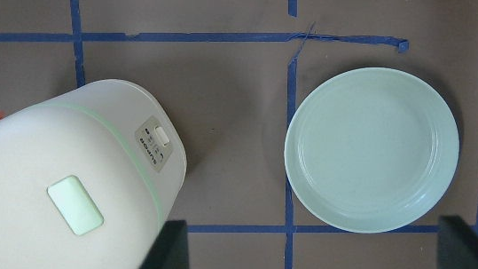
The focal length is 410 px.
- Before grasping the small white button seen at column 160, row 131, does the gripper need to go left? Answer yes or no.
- yes
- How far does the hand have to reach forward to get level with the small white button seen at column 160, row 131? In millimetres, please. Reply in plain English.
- Depth-wise, along the approach, the small white button seen at column 160, row 131 lies in front of the fingers by 248 millimetres.
